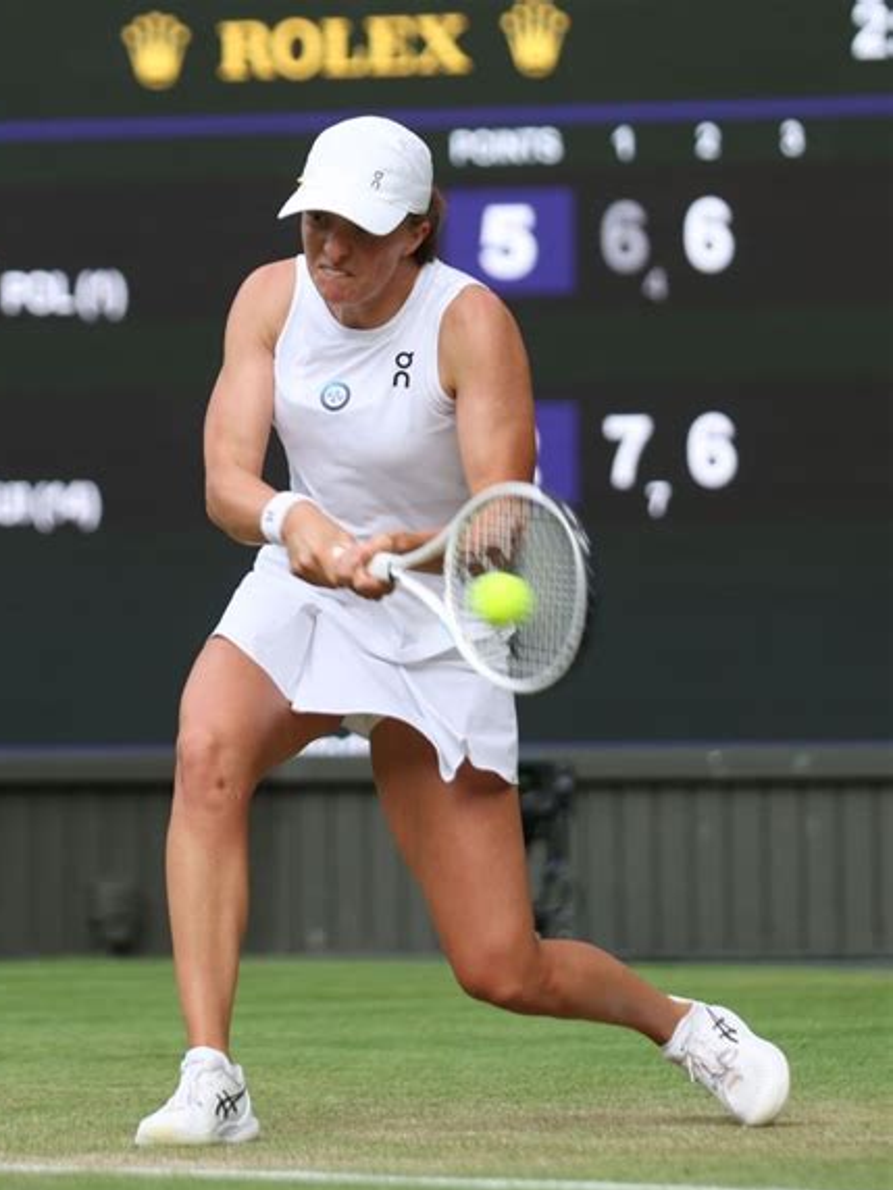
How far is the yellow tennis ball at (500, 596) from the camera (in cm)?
1237.5
